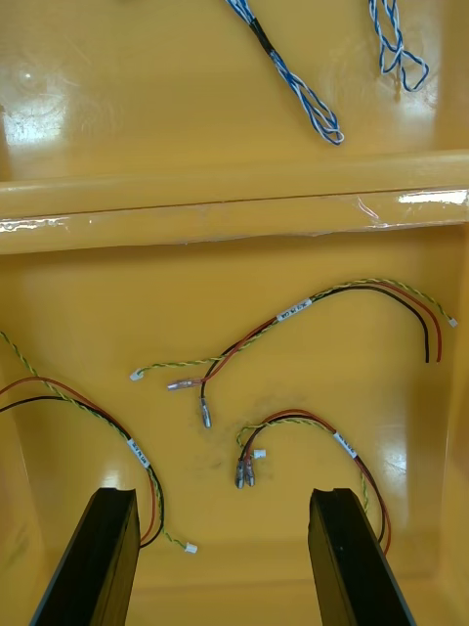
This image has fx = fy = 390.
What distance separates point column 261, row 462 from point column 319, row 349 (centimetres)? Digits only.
9.1
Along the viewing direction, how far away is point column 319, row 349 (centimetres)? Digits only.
25.1
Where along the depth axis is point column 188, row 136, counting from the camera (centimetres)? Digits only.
21.8
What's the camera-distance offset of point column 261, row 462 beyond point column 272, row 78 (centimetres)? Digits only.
6.0
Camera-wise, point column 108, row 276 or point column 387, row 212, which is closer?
point column 387, row 212
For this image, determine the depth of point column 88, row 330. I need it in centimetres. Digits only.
24.6
